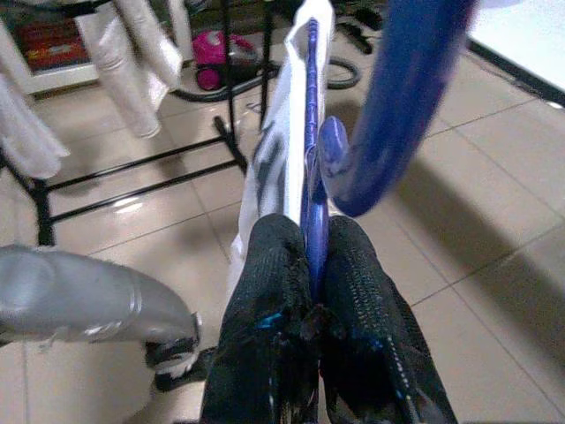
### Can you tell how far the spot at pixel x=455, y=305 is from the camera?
Roughly 40.3 in from the viewpoint.

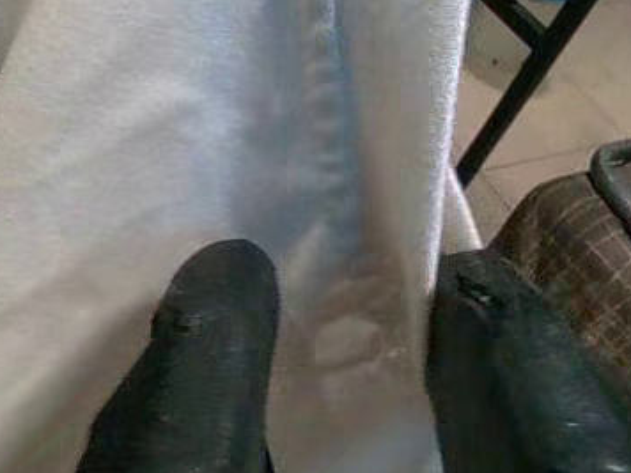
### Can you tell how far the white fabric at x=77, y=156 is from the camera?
Roughly 4.0 in from the viewpoint.

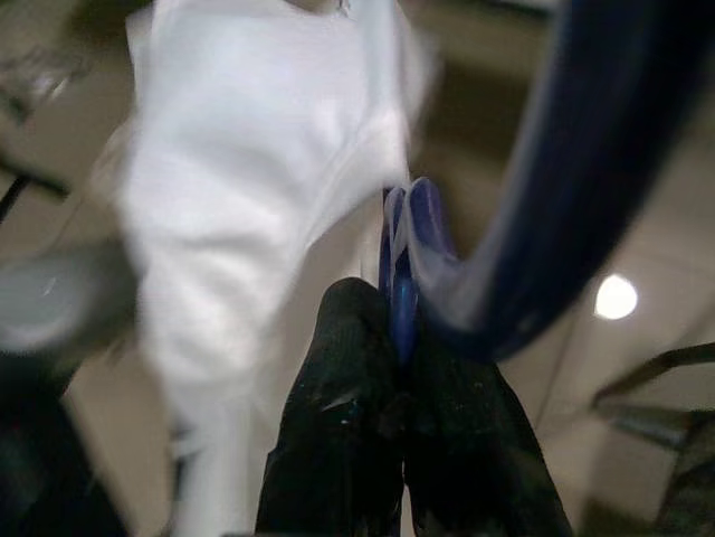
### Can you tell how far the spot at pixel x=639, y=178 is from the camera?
Roughly 2.7 in from the viewpoint.

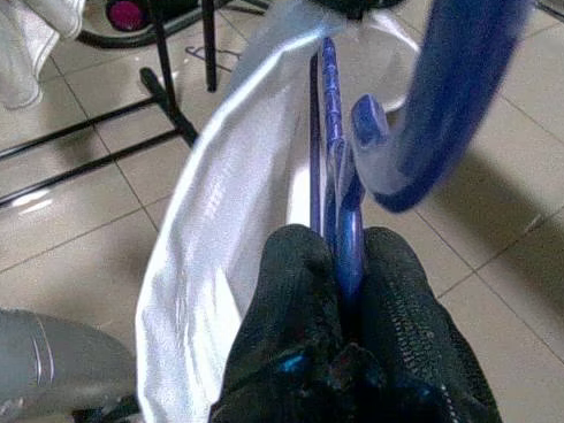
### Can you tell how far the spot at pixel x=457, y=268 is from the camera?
Roughly 41.6 in from the viewpoint.

